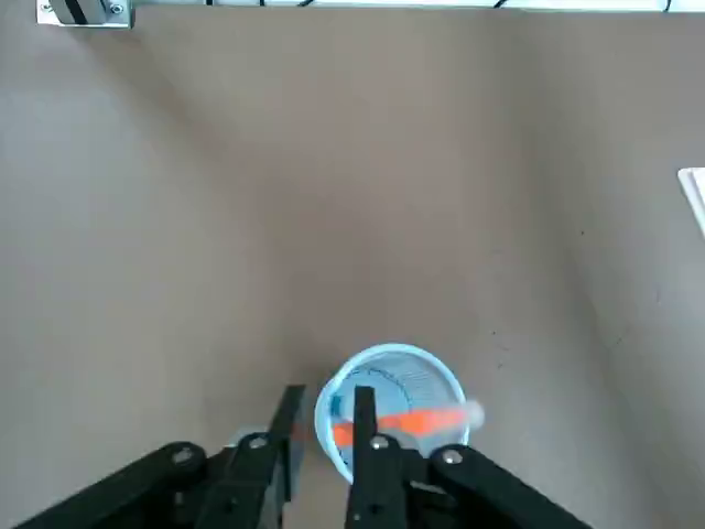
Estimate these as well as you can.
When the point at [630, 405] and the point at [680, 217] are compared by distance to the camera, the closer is the point at [630, 405].
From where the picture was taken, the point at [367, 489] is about eight centimetres away.
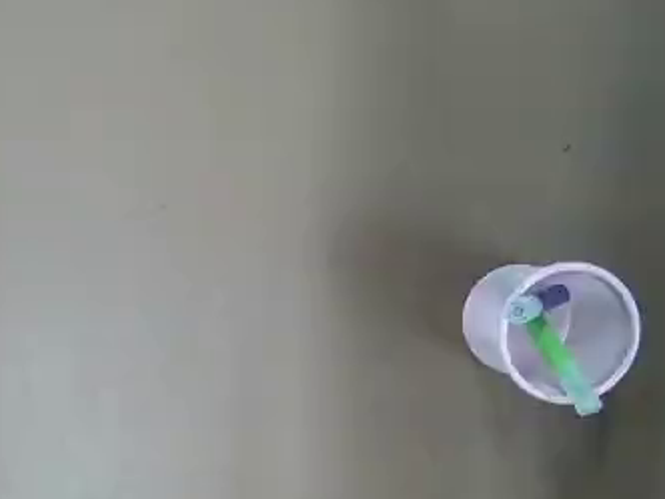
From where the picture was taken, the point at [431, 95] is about sixty centimetres away.
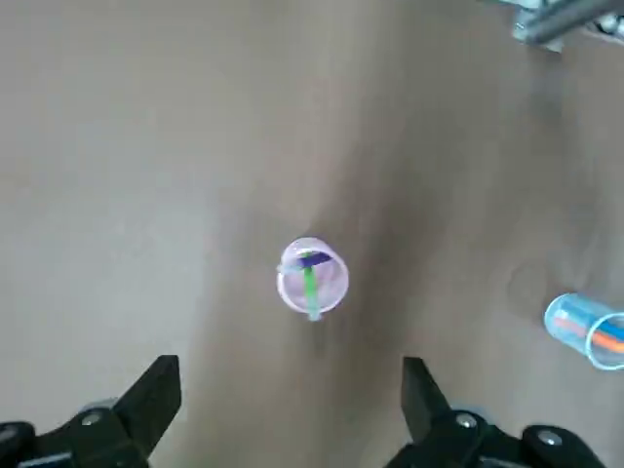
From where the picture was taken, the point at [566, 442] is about nine centimetres away.
